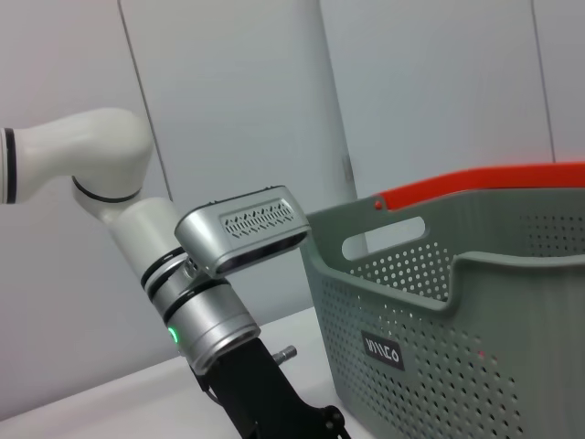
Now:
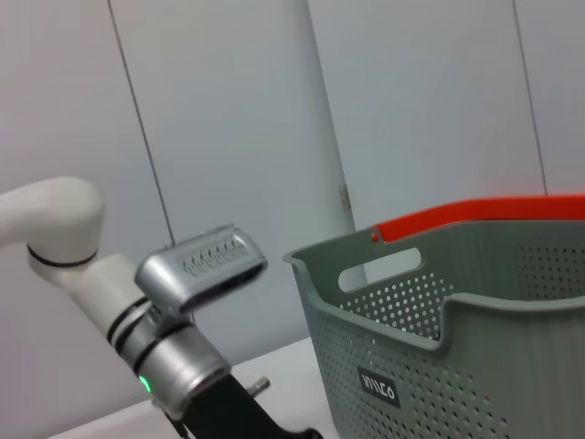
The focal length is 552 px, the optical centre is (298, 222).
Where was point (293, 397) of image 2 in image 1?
[295, 365]
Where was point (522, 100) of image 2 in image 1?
[532, 65]
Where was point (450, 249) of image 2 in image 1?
[454, 218]
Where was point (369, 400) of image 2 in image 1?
[373, 363]
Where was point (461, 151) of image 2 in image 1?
[468, 119]
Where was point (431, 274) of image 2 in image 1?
[435, 244]
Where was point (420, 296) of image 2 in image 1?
[423, 266]
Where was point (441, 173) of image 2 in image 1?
[446, 142]
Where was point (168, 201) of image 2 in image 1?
[169, 169]
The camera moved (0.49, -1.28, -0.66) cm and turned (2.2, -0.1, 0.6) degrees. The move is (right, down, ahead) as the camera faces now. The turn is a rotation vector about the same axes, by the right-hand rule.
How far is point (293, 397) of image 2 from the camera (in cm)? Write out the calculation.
In image 1: (295, 365)
Lens distortion: small
Without the rotation = (295, 365) rotated by (-2.2, 0.1, -0.6) degrees = (298, 388)
Parallax in y = 388 - 397 = -9 px, too small to triangulate
Depth ~ 70.7 cm
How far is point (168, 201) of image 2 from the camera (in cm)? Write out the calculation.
In image 1: (169, 169)
Lens distortion: small
Without the rotation = (169, 169) rotated by (-2.2, 0.1, -0.6) degrees = (170, 192)
Parallax in y = 192 - 201 = -9 px, too small to triangulate
Depth ~ 83.8 cm
